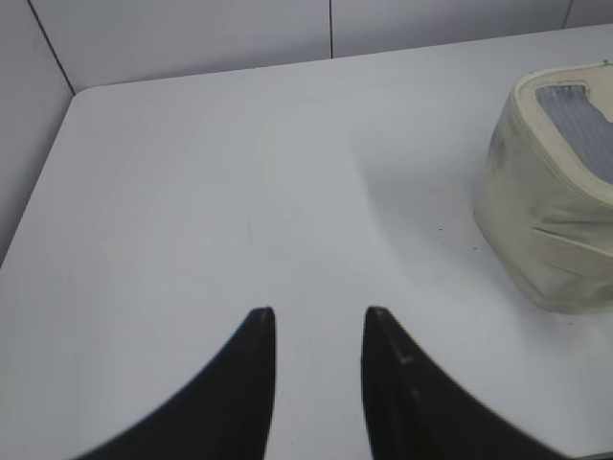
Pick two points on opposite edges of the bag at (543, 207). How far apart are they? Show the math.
Actual size ~ 19.3 cm
Edge pixels: (543, 71), (543, 308)
Size in pixels = 308 - 71 = 237 px
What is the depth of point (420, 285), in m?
0.42
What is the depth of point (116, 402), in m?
0.37
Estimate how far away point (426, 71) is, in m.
0.67
